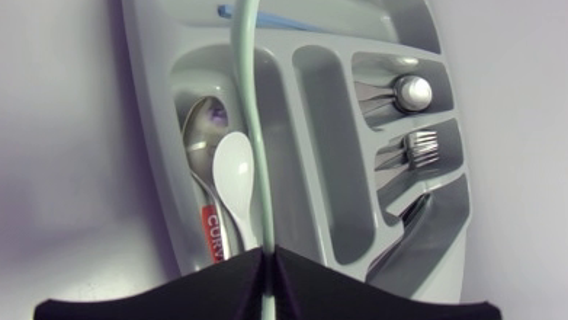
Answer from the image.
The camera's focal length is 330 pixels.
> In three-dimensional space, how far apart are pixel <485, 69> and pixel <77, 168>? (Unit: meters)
They're about 0.663 m apart.
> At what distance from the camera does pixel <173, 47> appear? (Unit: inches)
It's roughly 4.8 in from the lens.
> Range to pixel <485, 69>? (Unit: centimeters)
Maybe 54.0 cm.
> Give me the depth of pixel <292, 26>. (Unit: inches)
Depth: 8.9 in.
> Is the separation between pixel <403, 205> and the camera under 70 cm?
yes
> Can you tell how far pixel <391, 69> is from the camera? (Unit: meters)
It's 0.310 m away.
